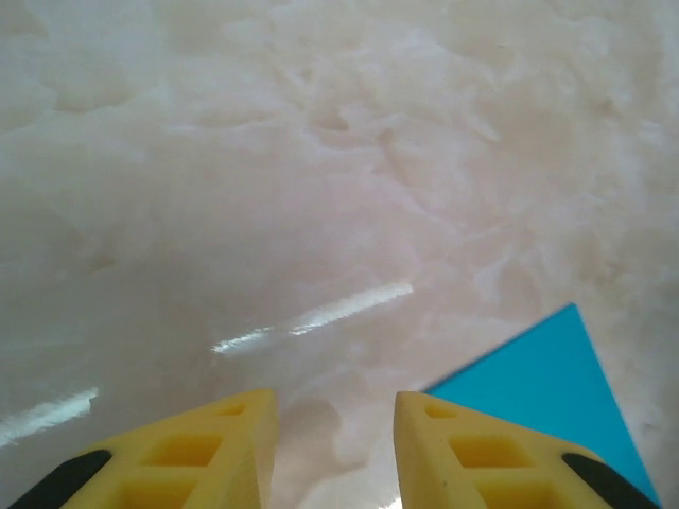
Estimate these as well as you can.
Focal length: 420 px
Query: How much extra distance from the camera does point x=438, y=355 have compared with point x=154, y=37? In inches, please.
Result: 0.8
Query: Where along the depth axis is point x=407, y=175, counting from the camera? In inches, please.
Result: 6.0
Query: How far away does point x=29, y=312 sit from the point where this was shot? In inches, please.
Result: 4.0
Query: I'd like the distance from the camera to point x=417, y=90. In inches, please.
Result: 6.3
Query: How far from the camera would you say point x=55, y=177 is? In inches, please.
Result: 4.3
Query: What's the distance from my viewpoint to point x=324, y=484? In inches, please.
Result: 4.9
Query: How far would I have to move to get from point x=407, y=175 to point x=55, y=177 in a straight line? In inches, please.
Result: 4.3
